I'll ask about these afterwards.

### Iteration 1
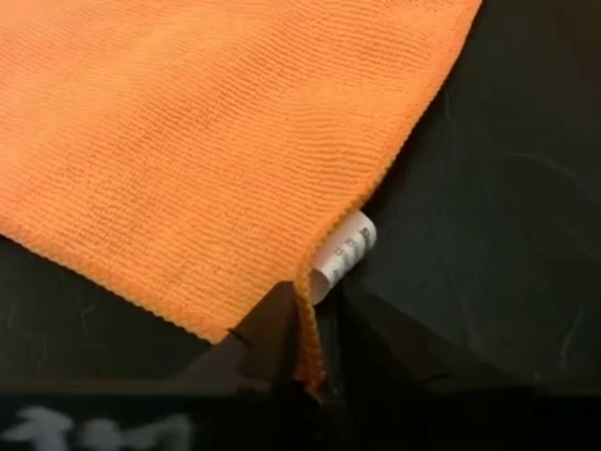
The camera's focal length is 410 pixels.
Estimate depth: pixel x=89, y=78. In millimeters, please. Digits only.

141


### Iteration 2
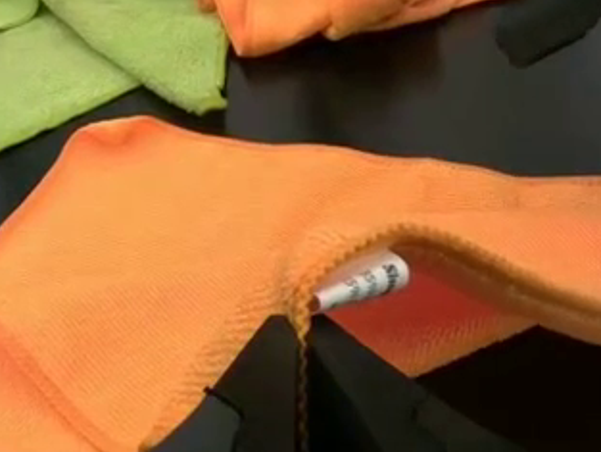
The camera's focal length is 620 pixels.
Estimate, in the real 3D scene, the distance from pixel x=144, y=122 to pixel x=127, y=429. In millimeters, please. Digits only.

181

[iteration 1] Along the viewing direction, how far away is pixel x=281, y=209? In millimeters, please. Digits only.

115

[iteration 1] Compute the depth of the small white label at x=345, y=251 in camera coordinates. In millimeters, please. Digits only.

107

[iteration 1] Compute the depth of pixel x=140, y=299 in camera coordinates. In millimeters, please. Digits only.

111

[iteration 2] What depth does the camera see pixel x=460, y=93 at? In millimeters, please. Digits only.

360

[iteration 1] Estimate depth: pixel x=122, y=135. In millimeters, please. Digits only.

128

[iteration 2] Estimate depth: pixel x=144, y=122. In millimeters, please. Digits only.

330

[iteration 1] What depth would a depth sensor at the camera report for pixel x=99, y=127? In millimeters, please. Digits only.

130

